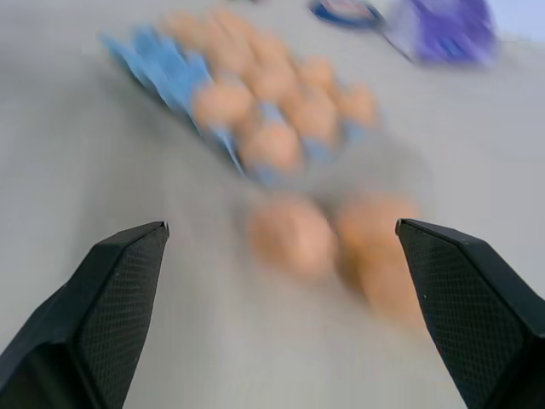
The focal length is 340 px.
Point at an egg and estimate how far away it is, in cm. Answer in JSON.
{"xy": [222, 106], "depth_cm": 24.6}
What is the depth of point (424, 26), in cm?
45.1
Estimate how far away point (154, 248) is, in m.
0.092
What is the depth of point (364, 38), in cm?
49.2
